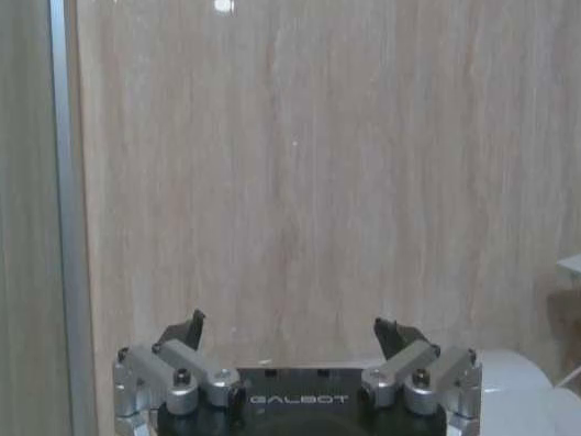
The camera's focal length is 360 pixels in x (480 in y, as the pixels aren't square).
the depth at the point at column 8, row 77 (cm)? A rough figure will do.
around 56cm
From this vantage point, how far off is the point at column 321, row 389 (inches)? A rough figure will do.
around 5in
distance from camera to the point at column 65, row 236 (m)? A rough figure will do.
around 0.61m
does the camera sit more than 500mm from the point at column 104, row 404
yes
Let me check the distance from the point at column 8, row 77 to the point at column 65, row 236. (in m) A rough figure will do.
around 0.21m
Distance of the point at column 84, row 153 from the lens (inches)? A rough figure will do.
around 25in
